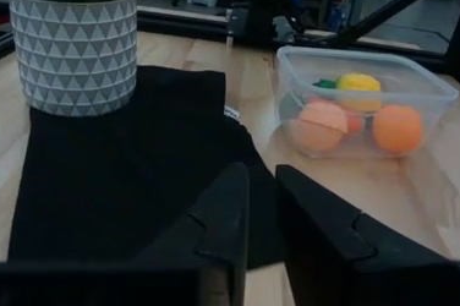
**Would the orange ball at <399, 129> go between two walls 26 mm apart? Answer in JSON.**
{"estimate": false}

**What's the as-the-crow-flies distance from the succulent pot at <75, 37> to the orange ball at <399, 129>? (Unit: mm) Answer in JSON.**
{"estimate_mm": 347}

